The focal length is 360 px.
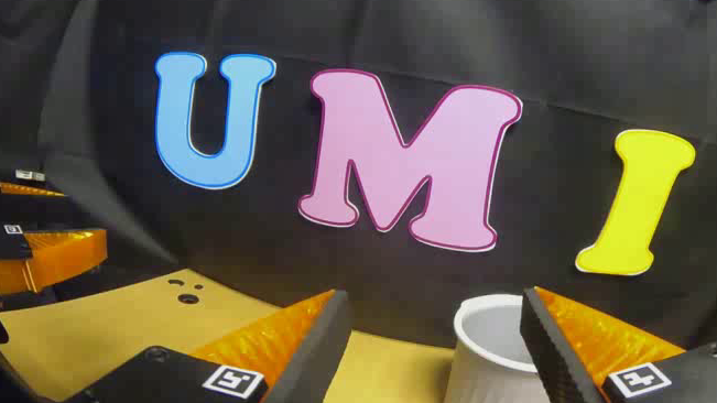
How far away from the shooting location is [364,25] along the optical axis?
18.93 inches

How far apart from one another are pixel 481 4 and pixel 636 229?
1.587 feet

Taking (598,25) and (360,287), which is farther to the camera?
(360,287)

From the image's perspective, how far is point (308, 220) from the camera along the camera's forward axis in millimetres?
617

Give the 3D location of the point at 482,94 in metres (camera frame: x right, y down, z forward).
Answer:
(0.173, -0.170, 0.449)

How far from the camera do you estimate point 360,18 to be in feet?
1.575

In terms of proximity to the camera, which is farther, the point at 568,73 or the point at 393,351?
the point at 393,351

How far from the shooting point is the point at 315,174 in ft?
1.899

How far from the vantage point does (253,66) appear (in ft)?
1.730

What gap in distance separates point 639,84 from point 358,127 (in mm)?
450

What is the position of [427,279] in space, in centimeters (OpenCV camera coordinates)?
(11.5, 15.6, 59.6)

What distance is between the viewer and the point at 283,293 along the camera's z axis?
713 millimetres

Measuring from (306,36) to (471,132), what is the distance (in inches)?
12.71

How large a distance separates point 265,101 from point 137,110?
31.8cm

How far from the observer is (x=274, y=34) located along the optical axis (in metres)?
0.522

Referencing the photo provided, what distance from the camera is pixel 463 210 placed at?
52.1cm
